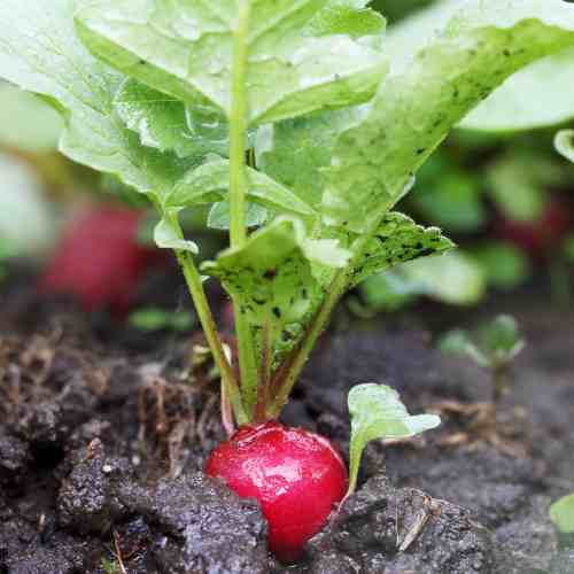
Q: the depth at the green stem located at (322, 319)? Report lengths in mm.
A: Somewhere near 268 mm.
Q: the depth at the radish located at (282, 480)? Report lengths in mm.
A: Somewhere near 260 mm.
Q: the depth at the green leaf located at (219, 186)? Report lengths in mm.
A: Somewhere near 255 mm.
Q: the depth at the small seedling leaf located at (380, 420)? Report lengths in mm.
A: Somewhere near 255 mm.
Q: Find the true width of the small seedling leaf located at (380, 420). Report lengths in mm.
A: It measures about 12 mm.
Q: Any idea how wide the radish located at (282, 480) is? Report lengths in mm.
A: I'd put it at 25 mm.
